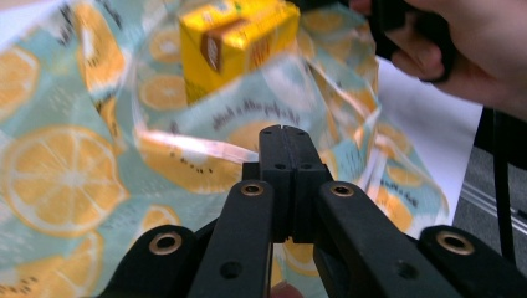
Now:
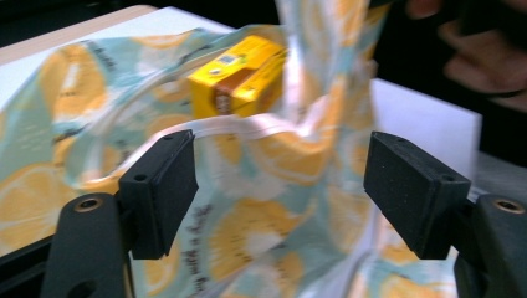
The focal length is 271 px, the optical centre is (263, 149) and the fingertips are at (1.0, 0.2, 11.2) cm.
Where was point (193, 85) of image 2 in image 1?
[183, 28]
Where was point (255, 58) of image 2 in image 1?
[251, 11]
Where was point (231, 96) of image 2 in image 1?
[221, 42]
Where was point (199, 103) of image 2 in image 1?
[191, 51]
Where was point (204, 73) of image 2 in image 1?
[195, 15]
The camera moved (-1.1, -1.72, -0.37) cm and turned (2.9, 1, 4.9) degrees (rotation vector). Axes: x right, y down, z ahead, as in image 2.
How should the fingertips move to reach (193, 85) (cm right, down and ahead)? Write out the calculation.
Same point in image 1: (183, 28)
Lens distortion: small
Without the rotation = (183, 28) rotated by (-2.9, -1, -4.9) degrees = (170, 51)
Shift in y = 51 - 85 = -34 px
Pixels from centre = 51 - 149 = -98 px
Depth = (focal length · move down - pixels from centre · move ahead) / shift = (271 · (-1.72) - (-98) · (-0.37)) / (-34) = (-466.12 - 36.26) / (-34) = -502.38 / (-34) = 14.8 cm
Right of the camera = (x - centre x) · depth / focal length = (193 - 263) · 14.8 / 271 = -3.8 cm
Down from the camera = (y - centre y) · depth / focal length = (85 - 149) · 14.8 / 271 = -3.5 cm
Offset = (right, down, depth) - fingertips = (-3.8, -3.5, 14.8) - (1.0, 0.2, 11.2) = (-4.8, -3.7, 3.6) cm
Between the fingers? no
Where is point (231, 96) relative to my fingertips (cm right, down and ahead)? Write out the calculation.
Same point in image 1: (221, 42)
Lens distortion: small
Without the rotation = (221, 42) rotated by (-2.9, -1, -4.9) degrees = (209, 61)
Shift in y = 61 - 96 = -35 px
Pixels from centre = 61 - 149 = -88 px
Depth = (focal length · move down - pixels from centre · move ahead) / shift = (271 · (-1.72) - (-88) · (-0.37)) / (-35) = (-466.12 - 32.56) / (-35) = -498.68 / (-35) = 14.2 cm
Right of the camera = (x - centre x) · depth / focal length = (231 - 263) · 14.2 / 271 = -1.7 cm
Down from the camera = (y - centre y) · depth / focal length = (96 - 149) · 14.2 / 271 = -2.8 cm
Offset = (right, down, depth) - fingertips = (-1.7, -2.8, 14.2) - (1.0, 0.2, 11.2) = (-2.7, -3.0, 3.0) cm
Between the fingers? no
